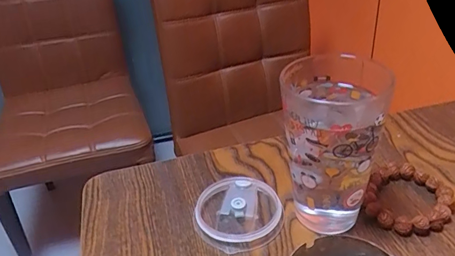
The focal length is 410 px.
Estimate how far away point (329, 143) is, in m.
0.32
